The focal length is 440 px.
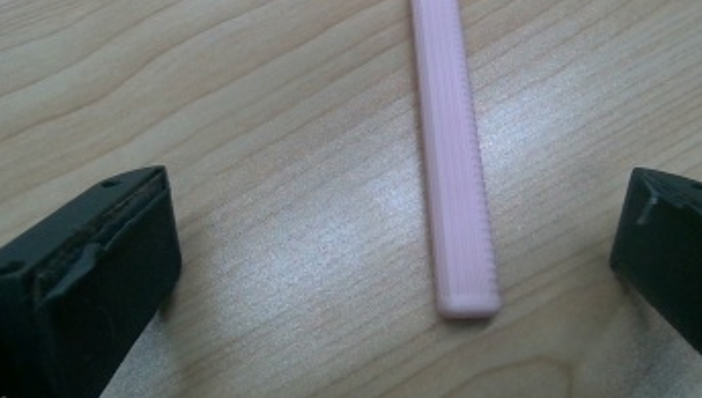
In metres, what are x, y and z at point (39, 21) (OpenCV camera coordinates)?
(-0.086, -0.049, 0.124)

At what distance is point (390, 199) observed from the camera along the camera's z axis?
103 millimetres

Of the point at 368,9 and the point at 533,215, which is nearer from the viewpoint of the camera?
the point at 533,215

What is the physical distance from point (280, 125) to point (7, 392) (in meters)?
0.073

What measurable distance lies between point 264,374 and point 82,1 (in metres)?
0.114

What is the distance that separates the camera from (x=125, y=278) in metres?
0.070

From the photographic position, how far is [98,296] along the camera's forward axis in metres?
0.064

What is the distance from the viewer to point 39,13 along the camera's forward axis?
0.125 meters

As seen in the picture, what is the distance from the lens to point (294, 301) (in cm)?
9.5

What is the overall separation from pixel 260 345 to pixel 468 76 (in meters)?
0.079

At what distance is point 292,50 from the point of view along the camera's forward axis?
119 mm

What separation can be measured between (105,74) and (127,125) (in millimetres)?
18

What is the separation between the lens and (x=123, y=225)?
70 mm

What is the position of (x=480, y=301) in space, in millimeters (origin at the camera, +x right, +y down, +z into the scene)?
(26, 20, 87)

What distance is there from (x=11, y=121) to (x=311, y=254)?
8.3 centimetres

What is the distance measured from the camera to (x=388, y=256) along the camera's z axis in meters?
0.098

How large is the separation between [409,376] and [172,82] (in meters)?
0.091

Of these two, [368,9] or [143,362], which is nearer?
[143,362]

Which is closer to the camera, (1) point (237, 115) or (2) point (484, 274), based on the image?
(2) point (484, 274)

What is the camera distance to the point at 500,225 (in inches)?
3.93

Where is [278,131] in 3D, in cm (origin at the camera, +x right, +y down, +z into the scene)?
(-1.8, -1.7, 11.0)
